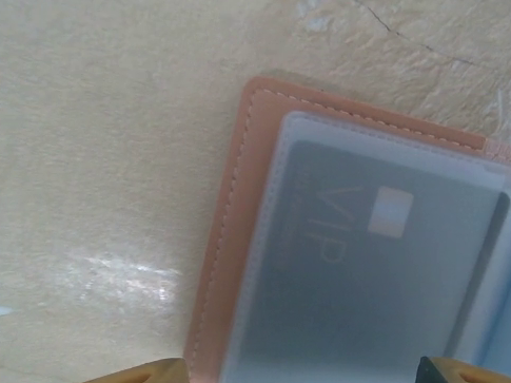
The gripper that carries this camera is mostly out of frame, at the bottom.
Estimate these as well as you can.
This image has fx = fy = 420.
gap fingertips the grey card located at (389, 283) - 30 millimeters
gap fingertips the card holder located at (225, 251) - 37 millimeters
